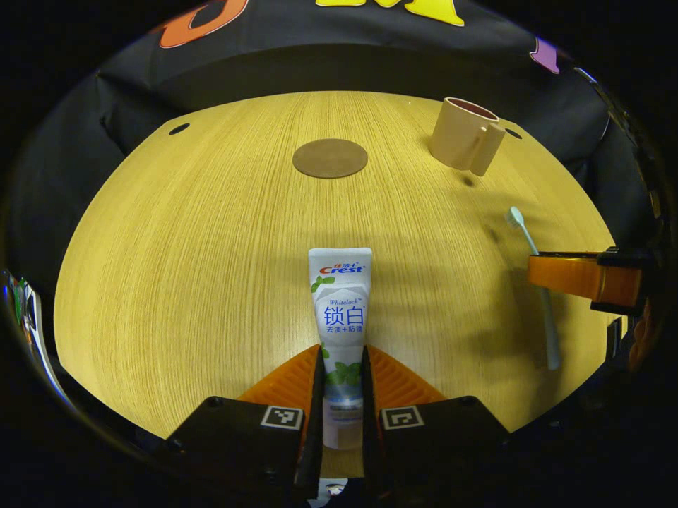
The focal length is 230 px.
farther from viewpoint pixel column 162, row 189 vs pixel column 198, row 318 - Pixel column 162, row 189.
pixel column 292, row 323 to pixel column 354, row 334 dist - 2.9 inches.
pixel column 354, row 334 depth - 4.4 inches.
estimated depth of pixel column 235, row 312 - 6.8 inches.
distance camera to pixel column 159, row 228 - 8.6 inches.
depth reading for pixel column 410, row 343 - 6.4 inches.
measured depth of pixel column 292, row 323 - 6.7 inches.
